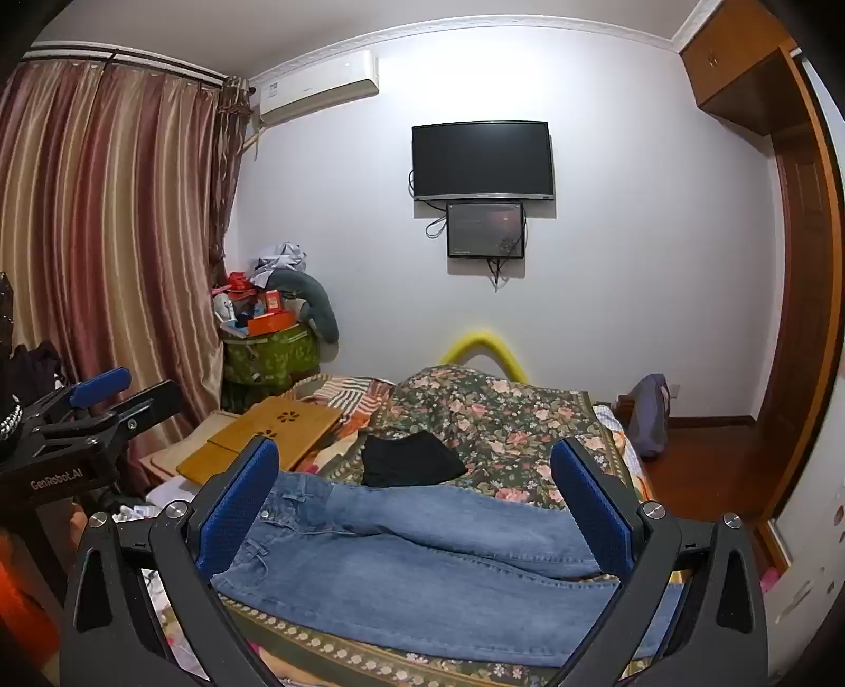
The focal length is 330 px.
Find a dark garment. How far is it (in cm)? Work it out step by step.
Position in the image: (418, 458)
Opposite edges: (363, 460), (458, 456)
Apparent size = √((458 - 363)² + (460 - 456)²) = 95 px
Actual size ≈ 23.2 cm
Distance from the camera = focal length × actual size / apparent size = 330 × 23.2 / 95 = 80.6 cm
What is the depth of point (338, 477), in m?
0.715
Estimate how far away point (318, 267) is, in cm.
193.3
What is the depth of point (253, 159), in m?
1.843
